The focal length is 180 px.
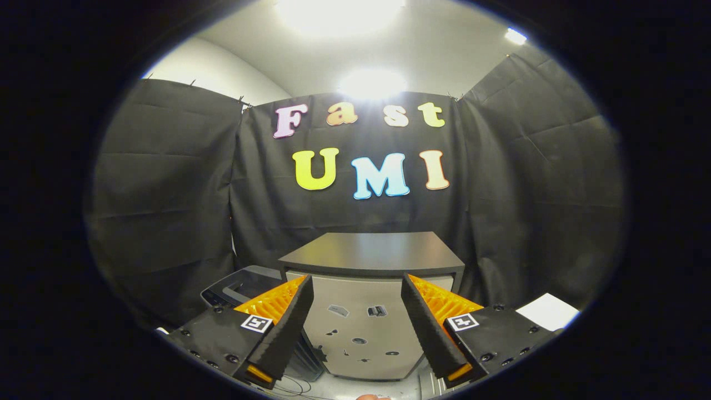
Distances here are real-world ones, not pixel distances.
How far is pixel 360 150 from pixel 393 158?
0.23 meters

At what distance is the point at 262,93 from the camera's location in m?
1.65

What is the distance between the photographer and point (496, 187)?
0.84m

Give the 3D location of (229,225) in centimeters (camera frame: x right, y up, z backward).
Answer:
(-87.5, -13.5, -97.8)

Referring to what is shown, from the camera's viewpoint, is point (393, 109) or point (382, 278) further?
point (393, 109)

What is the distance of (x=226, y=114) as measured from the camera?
36.82 inches

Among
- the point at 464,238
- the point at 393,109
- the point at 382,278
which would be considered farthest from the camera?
the point at 393,109

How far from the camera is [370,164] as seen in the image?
113.5cm

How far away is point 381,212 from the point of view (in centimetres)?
111.6

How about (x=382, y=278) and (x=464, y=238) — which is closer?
(x=382, y=278)

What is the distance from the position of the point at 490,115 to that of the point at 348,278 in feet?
4.43

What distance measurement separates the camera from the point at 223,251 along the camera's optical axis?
2.922ft

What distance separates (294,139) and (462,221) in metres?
1.30

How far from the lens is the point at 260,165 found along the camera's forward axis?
3.607 feet

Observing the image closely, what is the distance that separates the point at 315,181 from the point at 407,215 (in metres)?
0.64

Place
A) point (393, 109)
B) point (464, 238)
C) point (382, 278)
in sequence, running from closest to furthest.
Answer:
point (382, 278) < point (464, 238) < point (393, 109)

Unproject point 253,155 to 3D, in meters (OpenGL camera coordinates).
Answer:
(-0.760, 0.426, -1.083)

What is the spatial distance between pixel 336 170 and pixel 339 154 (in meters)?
0.13

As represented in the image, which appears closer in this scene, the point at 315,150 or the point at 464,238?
the point at 464,238

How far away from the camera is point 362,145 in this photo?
1142 millimetres

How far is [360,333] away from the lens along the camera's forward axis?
1.078 feet

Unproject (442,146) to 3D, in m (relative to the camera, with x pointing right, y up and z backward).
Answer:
(0.561, 0.478, -1.086)

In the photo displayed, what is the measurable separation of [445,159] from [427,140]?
0.639ft
